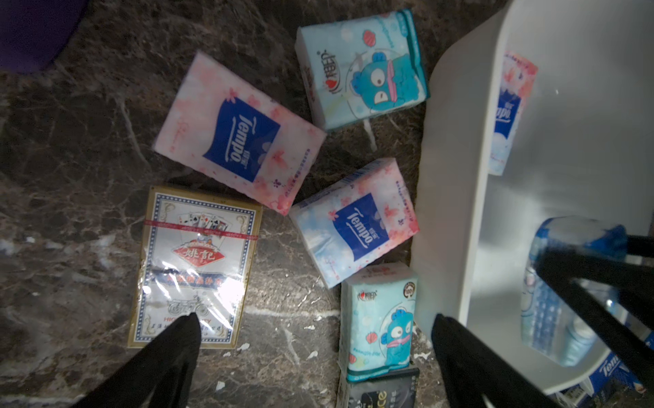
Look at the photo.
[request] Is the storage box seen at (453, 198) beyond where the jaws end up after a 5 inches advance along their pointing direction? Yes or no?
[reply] No.
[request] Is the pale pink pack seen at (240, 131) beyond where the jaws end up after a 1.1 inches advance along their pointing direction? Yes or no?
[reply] Yes.
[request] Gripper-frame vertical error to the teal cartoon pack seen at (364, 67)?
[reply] Up by 3.6 inches.
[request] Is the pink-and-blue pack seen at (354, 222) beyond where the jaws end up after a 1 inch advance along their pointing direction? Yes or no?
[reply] Yes.
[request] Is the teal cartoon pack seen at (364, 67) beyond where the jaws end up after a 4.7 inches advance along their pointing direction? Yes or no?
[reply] No.
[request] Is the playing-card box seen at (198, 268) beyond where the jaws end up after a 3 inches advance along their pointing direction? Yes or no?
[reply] No.
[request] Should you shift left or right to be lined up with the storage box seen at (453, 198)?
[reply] right
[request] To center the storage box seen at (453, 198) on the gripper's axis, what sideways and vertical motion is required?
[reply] Right by 3.0 inches, then up by 1.1 inches.
